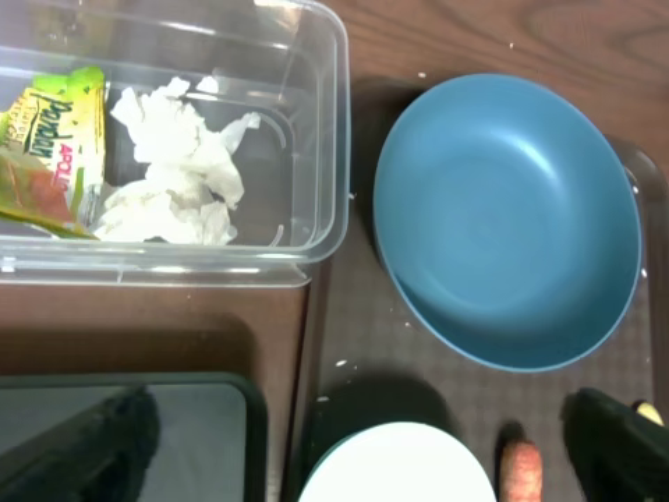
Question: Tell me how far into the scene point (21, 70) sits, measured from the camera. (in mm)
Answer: 286 millimetres.

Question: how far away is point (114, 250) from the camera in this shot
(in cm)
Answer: 18.5 centimetres.

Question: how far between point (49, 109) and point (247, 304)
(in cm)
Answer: 16.2 centimetres.

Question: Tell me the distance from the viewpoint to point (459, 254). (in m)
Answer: 0.329 metres.

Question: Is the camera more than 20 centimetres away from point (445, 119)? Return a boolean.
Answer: True

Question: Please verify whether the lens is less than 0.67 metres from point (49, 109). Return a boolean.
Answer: True

